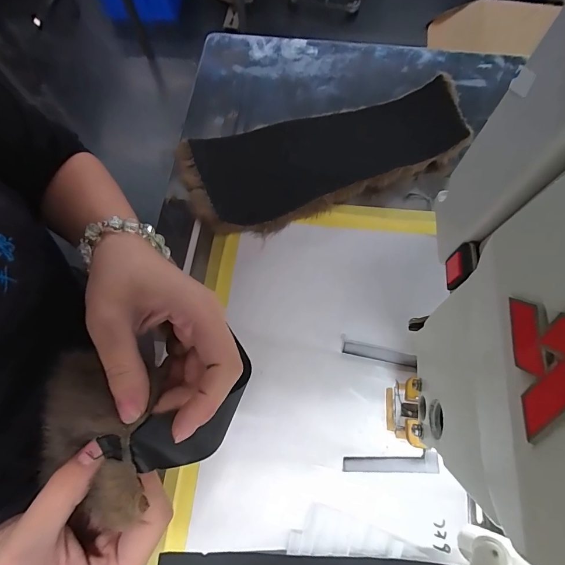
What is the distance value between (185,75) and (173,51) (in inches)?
4.38

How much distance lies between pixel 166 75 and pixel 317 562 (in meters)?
1.95

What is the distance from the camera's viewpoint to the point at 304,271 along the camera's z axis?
0.31 metres

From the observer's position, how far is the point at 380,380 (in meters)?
0.27

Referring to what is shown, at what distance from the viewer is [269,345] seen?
0.29 meters

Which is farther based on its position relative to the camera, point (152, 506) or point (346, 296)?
point (346, 296)

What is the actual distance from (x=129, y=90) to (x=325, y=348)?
6.733 ft

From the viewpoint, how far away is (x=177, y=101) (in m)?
1.73

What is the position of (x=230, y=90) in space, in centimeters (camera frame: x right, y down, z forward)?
(-5.5, -20.9, 37.5)

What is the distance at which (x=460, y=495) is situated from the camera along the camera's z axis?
244 millimetres

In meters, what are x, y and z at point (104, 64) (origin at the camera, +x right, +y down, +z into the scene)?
(-0.909, -1.116, 1.783)

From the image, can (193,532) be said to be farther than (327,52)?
No

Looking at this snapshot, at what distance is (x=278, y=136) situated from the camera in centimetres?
33.9

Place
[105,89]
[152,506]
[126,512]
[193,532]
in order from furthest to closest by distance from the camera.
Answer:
[105,89] > [193,532] > [152,506] > [126,512]

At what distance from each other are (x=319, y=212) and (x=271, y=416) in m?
0.18

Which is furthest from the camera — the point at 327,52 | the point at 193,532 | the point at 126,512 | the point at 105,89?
the point at 105,89

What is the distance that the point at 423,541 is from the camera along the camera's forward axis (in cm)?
23.6

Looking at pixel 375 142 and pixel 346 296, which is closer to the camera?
pixel 346 296

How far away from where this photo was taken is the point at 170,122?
1.84m

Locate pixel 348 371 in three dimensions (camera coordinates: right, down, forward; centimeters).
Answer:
(5.4, 7.3, 27.7)

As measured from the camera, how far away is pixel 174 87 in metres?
1.68

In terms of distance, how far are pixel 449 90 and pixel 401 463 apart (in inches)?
13.05

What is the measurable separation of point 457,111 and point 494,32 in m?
0.37
